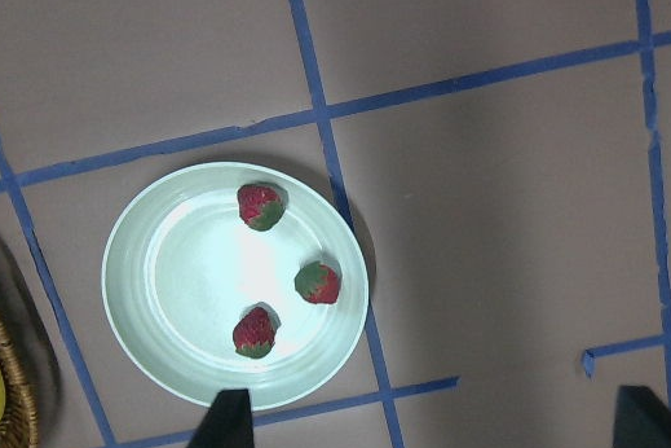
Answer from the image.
Query: Lateral offset, tool tip to the strawberry @ (259, 202)? A rough figure will do. Write numbers in words.
Result: Eleven centimetres left
Query: how much to nudge the hand left or right for the pale green plate @ (188, 269)
A rough figure will do. Write numbers in words.
Result: Seventeen centimetres left
Query: How far must you still advance to be level with the strawberry @ (259, 202)? A rough figure will do. Write numbers in words.
Result: Twenty-seven centimetres
Query: If the gripper moves 40 centimetres in the direction it points, is it still short of the pale green plate @ (188, 269), or not?
Result: No
